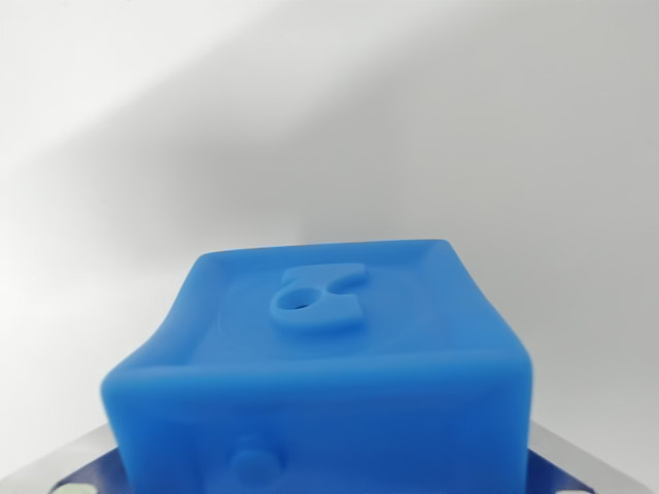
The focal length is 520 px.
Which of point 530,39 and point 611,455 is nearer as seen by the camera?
point 530,39

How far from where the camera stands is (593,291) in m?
0.14

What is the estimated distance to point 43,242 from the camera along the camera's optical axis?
138 mm

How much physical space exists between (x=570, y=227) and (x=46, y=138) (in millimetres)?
135

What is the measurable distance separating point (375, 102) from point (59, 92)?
7.6 centimetres

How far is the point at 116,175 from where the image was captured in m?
0.13

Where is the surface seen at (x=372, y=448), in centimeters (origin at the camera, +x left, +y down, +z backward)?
(-0.5, 2.8, -7.4)

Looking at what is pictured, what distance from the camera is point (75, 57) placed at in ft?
0.41

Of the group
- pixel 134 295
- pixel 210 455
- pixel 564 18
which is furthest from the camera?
pixel 134 295

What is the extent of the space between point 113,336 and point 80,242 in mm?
28

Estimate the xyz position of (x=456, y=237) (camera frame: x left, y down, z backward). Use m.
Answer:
(-0.031, -0.003, -0.137)

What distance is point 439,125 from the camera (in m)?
0.13

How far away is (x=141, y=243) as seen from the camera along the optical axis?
13.8cm

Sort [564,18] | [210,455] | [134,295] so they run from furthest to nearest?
[134,295]
[564,18]
[210,455]

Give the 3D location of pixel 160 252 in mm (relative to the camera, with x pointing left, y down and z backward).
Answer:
(47, 1, -139)

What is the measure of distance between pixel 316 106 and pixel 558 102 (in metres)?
0.06

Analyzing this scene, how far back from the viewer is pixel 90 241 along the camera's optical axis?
138mm

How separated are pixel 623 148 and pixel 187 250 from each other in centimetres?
11.4

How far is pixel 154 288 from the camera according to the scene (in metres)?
0.14

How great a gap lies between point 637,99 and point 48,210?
15.0cm

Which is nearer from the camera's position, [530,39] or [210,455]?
[210,455]

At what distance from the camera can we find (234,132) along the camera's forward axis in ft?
0.42

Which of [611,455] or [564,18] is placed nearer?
[564,18]
